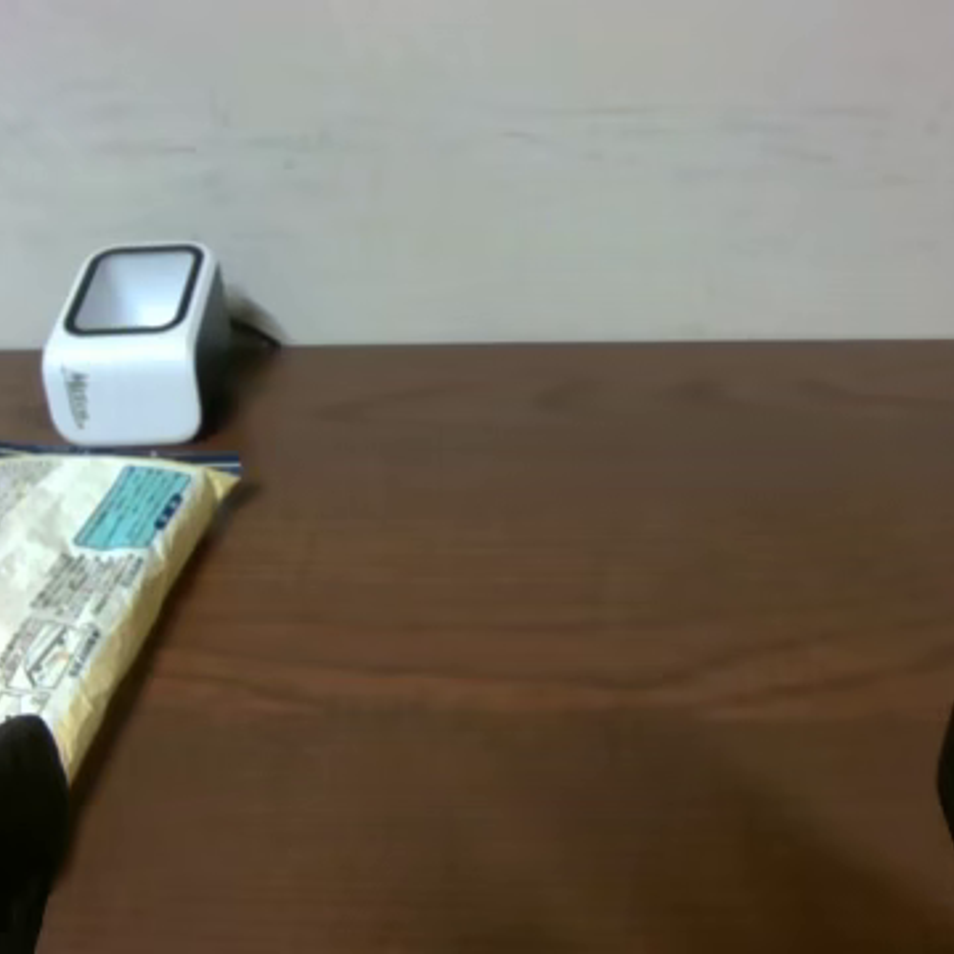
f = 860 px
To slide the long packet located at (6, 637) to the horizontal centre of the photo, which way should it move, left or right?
Right.
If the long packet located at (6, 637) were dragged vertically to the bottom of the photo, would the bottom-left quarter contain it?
Yes.
